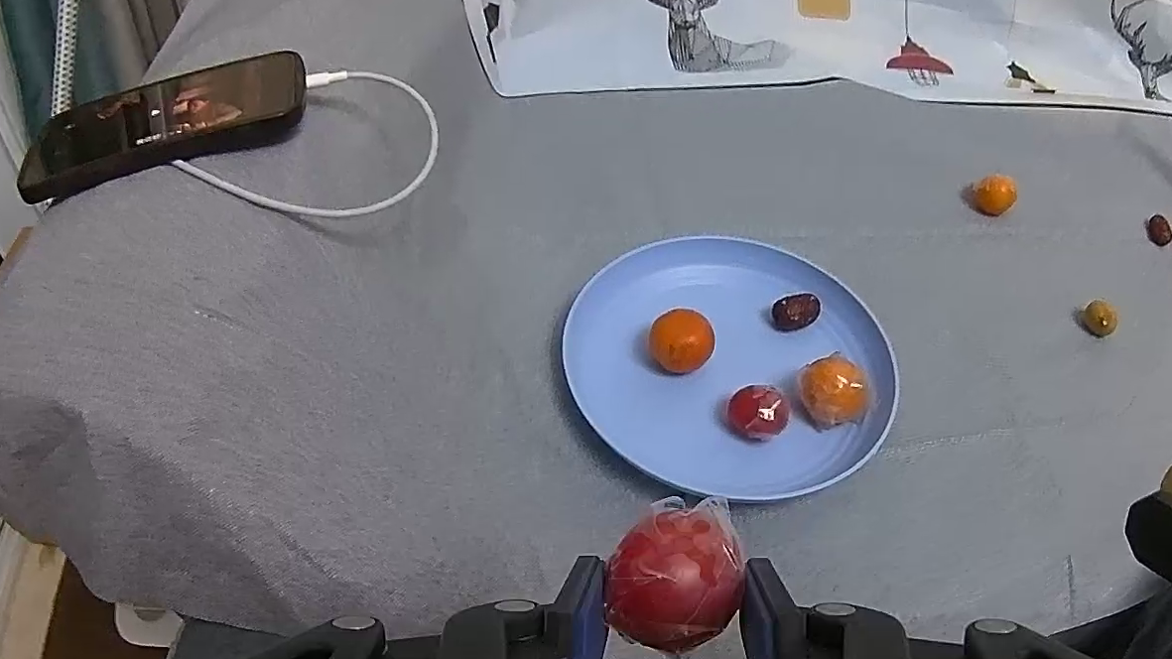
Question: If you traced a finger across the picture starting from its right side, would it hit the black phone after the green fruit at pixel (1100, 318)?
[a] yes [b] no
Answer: [a]

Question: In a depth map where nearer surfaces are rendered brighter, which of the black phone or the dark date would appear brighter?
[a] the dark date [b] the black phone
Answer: [b]

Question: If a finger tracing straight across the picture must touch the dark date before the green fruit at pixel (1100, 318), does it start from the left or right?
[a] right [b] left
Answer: [b]

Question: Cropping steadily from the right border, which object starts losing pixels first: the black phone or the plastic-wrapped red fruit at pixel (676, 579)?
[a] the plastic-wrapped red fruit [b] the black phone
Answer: [a]

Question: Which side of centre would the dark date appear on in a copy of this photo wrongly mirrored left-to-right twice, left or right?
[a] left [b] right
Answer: [b]

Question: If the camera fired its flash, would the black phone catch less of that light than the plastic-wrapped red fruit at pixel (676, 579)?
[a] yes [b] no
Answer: [a]

